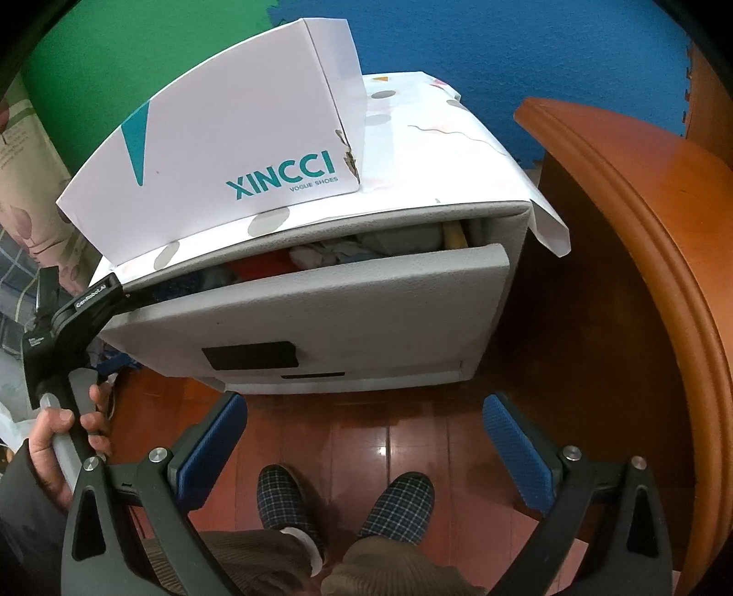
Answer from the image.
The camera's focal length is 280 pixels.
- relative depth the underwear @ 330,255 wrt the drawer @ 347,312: 0.07 m.
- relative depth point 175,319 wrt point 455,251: 0.04 m.
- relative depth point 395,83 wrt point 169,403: -0.34 m.
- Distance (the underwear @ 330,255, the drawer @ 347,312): 0.09 m.
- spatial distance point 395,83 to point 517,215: 0.29 m.
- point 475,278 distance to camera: 0.16 m.
